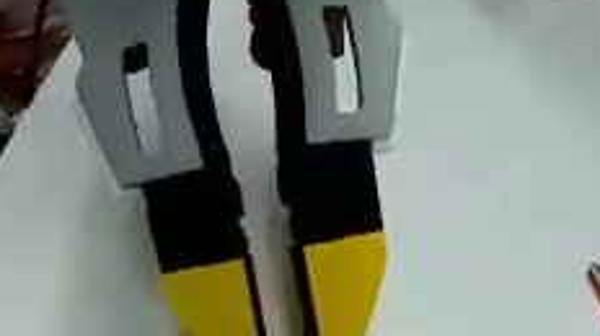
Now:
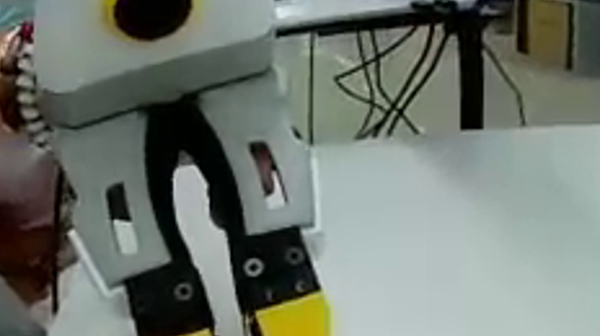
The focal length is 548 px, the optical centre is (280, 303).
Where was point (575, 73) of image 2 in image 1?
out of view
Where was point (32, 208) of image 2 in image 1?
[16, 15]
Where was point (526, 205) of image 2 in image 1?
[577, 60]
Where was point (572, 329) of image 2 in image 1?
out of view
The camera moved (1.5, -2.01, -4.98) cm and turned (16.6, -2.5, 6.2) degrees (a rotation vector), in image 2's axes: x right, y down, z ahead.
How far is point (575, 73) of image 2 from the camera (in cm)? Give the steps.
Same point in image 1: out of view, so can't triangulate
Depth ~ 388.3 cm
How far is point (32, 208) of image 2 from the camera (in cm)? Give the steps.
Same point in image 1: (16, 15)
Lens distortion: too large to triangulate
Depth ~ 77.6 cm
